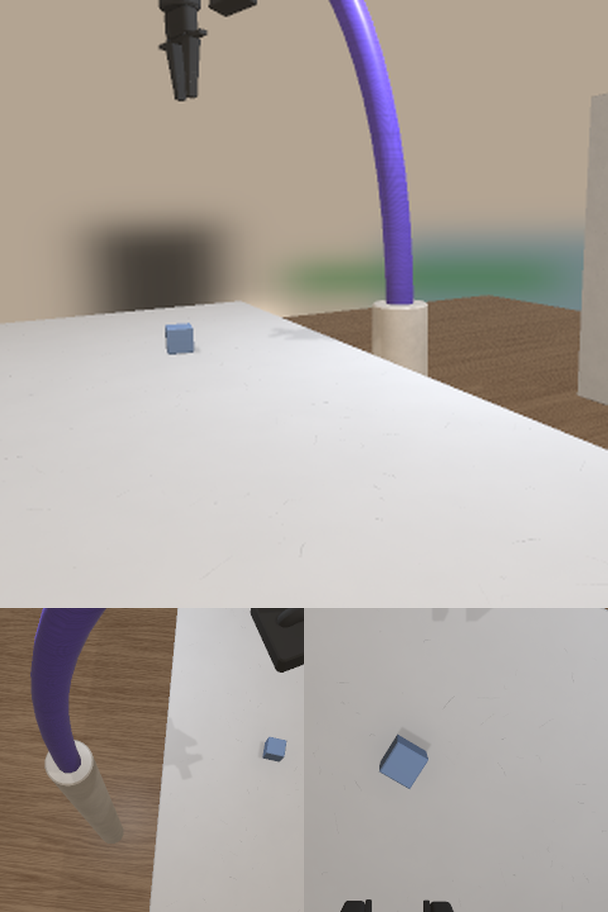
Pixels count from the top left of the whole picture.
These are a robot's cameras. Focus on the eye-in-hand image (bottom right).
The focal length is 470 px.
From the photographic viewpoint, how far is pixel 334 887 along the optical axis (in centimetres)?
49.0

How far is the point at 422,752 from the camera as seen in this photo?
1.455 ft

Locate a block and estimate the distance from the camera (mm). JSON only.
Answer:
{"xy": [403, 761], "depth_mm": 428}

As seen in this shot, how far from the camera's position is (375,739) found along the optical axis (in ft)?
1.484

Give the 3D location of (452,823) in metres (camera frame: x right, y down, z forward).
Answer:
(-0.005, 0.064, 0.487)

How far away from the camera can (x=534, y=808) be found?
0.494 meters

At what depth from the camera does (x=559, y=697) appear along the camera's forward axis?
465 mm

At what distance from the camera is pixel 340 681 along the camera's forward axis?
43.2 cm

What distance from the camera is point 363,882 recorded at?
0.493 m

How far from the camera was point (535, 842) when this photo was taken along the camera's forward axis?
50.5 centimetres
